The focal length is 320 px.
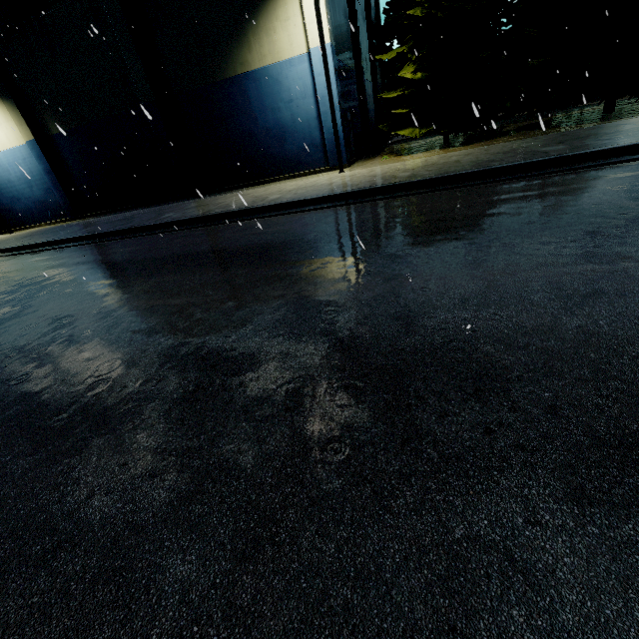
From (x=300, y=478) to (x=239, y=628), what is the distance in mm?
691

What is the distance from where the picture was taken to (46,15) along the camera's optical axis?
17250mm

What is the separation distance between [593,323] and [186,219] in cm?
1105

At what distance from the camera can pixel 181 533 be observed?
175 centimetres

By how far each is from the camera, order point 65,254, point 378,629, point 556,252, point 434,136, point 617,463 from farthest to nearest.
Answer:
point 434,136
point 65,254
point 556,252
point 617,463
point 378,629

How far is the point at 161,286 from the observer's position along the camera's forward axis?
5.71 m

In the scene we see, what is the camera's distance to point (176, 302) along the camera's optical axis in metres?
4.87

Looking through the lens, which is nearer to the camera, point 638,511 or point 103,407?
point 638,511

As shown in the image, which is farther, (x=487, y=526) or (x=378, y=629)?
(x=487, y=526)

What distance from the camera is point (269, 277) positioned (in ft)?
16.5

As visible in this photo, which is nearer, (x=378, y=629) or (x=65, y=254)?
(x=378, y=629)

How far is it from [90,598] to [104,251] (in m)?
10.8

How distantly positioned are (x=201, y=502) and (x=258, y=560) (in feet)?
1.72

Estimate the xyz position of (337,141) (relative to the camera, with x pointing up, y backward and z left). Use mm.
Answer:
(7883, -14133, -817)

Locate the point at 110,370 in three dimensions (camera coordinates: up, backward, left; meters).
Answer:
(-0.55, -3.45, 2.26)

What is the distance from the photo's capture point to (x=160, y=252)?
27.0 feet

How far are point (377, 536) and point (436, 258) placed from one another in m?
3.63

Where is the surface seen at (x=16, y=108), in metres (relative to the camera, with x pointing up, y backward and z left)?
(13.21, -19.98, 18.95)

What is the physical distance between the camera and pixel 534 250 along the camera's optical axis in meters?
3.97

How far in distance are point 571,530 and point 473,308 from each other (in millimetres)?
2031

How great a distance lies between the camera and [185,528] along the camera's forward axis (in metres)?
1.77

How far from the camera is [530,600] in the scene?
49.1 inches

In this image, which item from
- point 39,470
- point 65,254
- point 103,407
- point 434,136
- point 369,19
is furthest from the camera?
point 369,19
